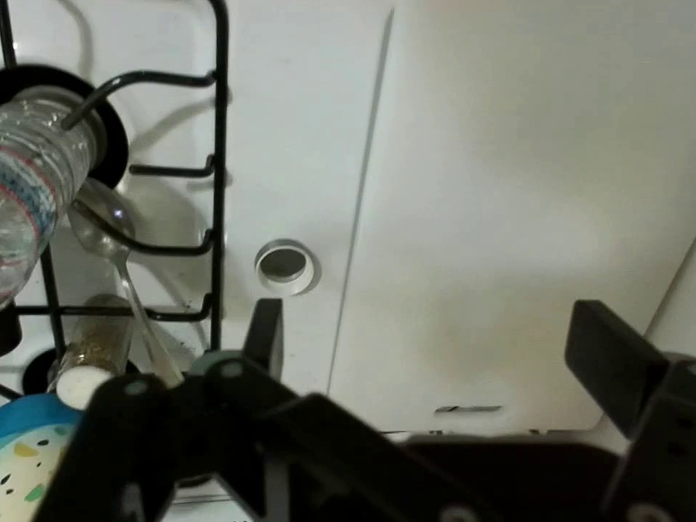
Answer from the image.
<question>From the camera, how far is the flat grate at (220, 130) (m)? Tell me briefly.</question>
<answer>0.351m from the camera.</answer>
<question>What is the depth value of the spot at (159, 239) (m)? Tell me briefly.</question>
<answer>Depth: 0.404m.</answer>
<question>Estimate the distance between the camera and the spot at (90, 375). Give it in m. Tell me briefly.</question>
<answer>Its depth is about 0.348m.</answer>
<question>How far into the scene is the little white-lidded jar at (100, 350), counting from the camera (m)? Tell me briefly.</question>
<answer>Estimated at 0.363m.</answer>
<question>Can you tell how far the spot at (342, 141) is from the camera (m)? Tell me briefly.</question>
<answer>It's about 0.370m away.</answer>
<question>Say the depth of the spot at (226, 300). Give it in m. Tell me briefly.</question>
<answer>It's 0.417m away.</answer>
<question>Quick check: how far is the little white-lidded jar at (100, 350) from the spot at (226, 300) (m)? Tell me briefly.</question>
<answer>Estimated: 0.099m.</answer>
